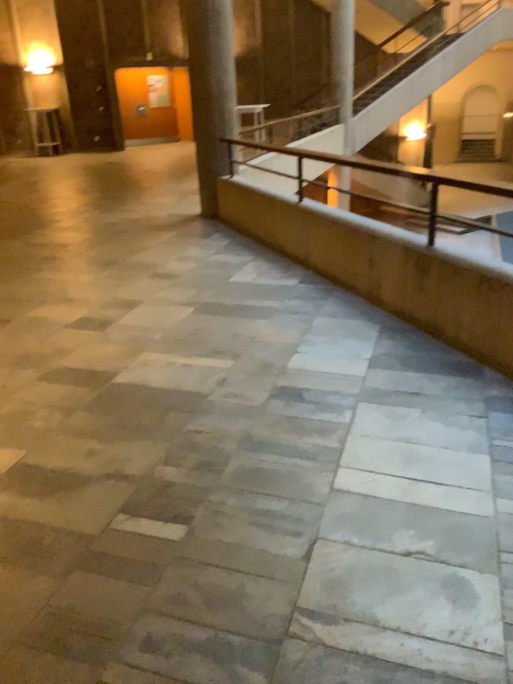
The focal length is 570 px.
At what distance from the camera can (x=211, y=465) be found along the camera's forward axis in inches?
94.3

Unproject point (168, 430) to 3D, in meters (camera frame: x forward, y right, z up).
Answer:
(2.65, -0.41, -0.45)

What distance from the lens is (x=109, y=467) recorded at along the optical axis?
2408mm

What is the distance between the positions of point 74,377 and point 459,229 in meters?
2.43

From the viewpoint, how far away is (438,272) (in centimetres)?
347

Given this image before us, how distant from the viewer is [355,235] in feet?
14.2

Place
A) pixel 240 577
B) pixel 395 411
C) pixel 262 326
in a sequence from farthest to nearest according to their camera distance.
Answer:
pixel 262 326 > pixel 395 411 > pixel 240 577

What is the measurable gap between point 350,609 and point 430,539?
419mm

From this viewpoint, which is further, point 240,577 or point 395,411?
point 395,411

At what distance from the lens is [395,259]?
3867mm

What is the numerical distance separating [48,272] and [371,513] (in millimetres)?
3863

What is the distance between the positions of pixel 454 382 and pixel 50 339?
2.49 metres

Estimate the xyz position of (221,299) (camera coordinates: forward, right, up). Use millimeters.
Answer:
(4254, -252, 264)

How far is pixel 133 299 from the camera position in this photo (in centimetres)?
433

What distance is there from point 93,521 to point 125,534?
6.1 inches

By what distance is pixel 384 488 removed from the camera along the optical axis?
2207 mm

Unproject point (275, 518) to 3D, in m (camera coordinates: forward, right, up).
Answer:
(2.09, 0.07, -0.68)

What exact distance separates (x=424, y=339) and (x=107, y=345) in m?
1.98

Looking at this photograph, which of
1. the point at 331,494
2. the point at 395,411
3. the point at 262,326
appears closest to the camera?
the point at 331,494

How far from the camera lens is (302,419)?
2.69 meters

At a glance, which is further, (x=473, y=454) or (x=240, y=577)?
(x=473, y=454)

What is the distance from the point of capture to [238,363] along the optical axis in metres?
3.26

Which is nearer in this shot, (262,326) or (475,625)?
(475,625)
